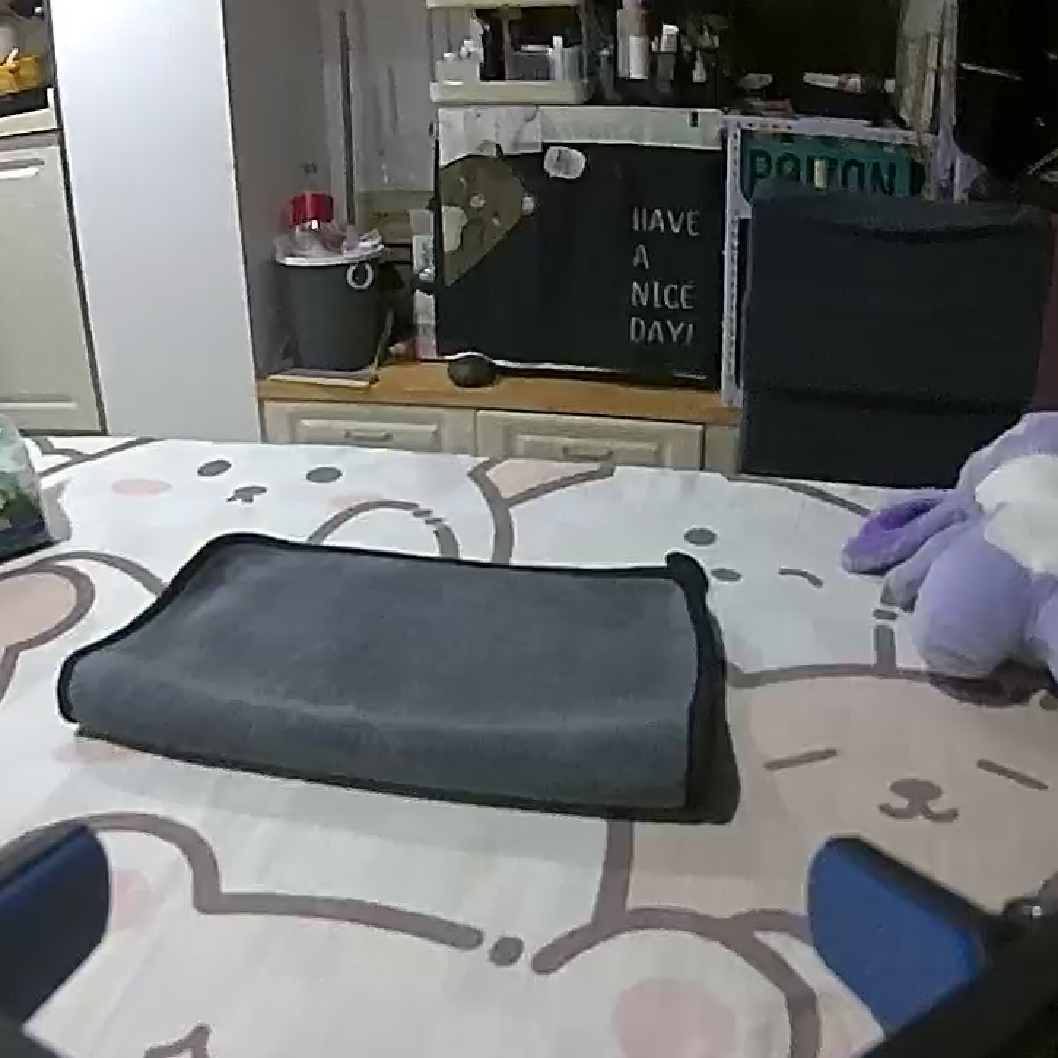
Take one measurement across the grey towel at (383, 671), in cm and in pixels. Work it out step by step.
Real span ≈ 30.6 cm
Edge pixels: (71, 657), (720, 688)
Span in the image = √((720 − 71)² + (688 − 657)²) = 650 px
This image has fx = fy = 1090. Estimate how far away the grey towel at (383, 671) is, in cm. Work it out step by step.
Distance from the camera = focal length × real span / span in the image = 1090 × 30.6 / 650 = 51.3 cm
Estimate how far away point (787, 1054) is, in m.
0.332
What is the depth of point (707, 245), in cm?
207.4
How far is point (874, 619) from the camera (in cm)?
56.3
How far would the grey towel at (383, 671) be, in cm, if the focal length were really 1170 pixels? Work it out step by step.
Distance from the camera = focal length × real span / span in the image = 1170 × 30.6 / 650 = 55.1 cm
